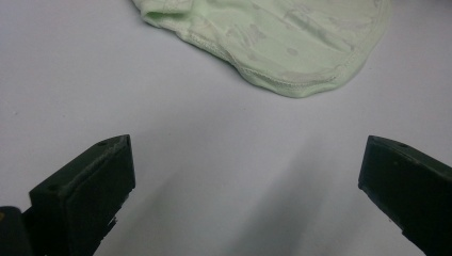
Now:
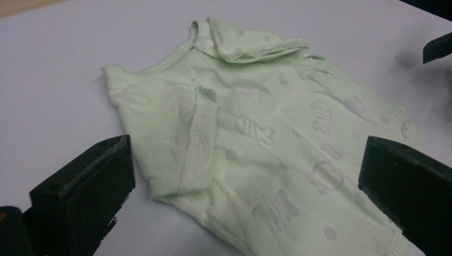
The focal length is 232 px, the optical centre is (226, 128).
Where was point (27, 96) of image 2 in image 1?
out of view
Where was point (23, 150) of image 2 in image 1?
out of view
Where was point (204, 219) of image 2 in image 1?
[185, 34]
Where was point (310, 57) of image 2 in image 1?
out of view
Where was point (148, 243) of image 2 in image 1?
[139, 46]
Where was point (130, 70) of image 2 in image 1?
out of view
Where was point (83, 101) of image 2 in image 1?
out of view
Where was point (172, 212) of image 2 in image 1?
[159, 32]
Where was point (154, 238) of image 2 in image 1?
[143, 44]
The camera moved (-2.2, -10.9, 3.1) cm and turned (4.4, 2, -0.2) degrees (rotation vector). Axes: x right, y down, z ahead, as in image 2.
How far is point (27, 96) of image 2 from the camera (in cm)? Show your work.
In image 1: out of view, so can't triangulate
Depth by eye ≈ 17.4 cm
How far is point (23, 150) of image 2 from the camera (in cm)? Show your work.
In image 1: out of view, so can't triangulate
Depth by eye ≈ 14.9 cm
